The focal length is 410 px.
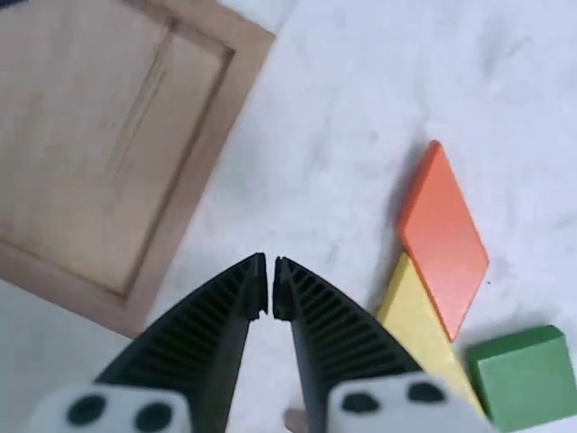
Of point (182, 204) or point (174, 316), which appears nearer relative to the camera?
point (174, 316)

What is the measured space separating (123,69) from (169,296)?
8.5 cm

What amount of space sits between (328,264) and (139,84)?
94 mm

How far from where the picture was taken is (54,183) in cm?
15.2

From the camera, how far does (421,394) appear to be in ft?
0.246

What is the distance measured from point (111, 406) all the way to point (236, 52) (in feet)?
0.374

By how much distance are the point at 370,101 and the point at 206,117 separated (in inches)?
2.29

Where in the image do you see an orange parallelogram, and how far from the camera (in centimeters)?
(442, 236), 14.4 centimeters

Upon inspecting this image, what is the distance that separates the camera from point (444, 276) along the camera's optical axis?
0.146m

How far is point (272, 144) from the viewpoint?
0.485 ft

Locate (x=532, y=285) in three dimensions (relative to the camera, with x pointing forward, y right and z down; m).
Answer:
(0.155, 0.089, 0.026)

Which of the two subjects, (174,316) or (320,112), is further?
(320,112)

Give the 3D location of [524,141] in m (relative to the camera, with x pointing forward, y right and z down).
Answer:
(0.144, 0.080, -0.027)

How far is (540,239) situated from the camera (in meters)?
0.151

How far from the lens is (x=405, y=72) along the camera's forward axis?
14.1cm

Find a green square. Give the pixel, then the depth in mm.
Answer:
(523, 372), 152 mm

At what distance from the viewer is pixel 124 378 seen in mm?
80

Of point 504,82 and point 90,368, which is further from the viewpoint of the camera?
point 90,368

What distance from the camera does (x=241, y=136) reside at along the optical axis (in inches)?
5.80
